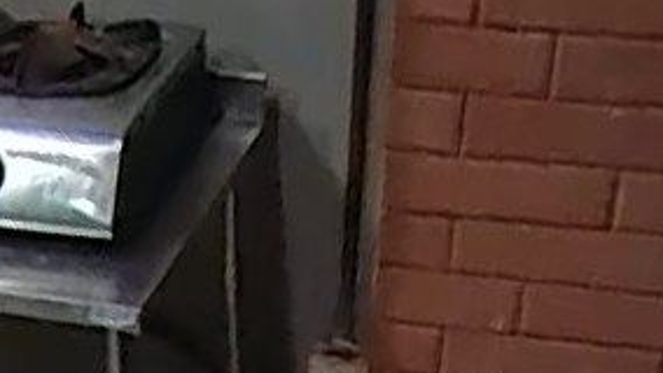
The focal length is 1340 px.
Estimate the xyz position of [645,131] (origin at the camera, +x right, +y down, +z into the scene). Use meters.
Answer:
(0.298, -0.051, 1.340)

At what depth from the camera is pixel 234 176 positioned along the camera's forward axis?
151.4cm

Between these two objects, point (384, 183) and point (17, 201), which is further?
point (384, 183)

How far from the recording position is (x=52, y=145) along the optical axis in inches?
48.84

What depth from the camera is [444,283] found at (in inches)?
57.44

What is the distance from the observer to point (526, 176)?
1386 millimetres

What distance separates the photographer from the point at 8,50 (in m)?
1.330

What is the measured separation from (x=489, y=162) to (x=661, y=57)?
18.9 cm

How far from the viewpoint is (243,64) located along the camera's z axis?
5.179 feet

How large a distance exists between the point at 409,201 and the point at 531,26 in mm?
235

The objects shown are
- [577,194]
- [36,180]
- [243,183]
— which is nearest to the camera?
[36,180]

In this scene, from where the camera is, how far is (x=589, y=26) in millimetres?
1329

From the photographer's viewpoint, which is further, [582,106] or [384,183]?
[384,183]

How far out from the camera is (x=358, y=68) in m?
1.456

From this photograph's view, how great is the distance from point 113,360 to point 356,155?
453mm

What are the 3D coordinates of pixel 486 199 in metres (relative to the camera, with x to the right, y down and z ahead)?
(0.157, 0.014, 1.405)

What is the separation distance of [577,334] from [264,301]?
0.396 m

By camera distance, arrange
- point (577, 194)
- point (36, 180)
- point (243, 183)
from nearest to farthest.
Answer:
point (36, 180) < point (577, 194) < point (243, 183)

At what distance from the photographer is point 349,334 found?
1.591 m

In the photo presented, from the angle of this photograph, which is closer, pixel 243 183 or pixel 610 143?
pixel 610 143

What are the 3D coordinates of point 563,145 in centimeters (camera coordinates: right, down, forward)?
(22.4, -3.9, 135.2)

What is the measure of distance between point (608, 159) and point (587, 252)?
0.358 ft

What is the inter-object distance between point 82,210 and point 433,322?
44.7 cm
